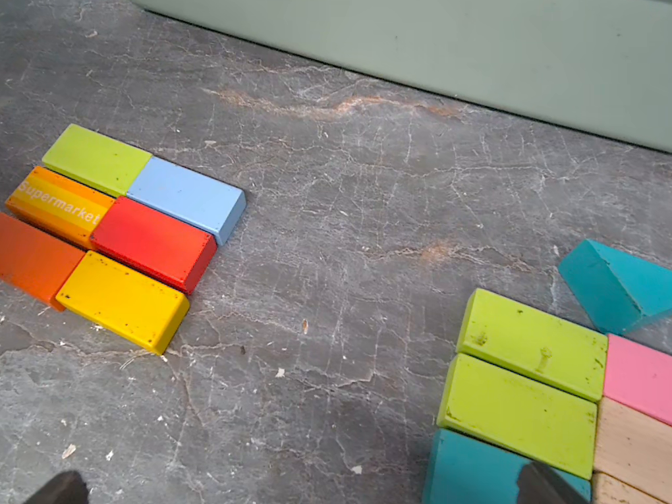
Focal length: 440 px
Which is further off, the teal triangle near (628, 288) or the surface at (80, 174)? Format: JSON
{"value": "surface at (80, 174)"}
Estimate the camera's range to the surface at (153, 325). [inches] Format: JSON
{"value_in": 8.1}
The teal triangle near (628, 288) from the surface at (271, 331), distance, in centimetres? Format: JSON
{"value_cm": 16.6}
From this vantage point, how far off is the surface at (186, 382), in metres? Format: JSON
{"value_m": 0.207}
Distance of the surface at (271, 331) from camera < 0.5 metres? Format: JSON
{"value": true}
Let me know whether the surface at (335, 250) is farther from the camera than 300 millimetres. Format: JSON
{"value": false}
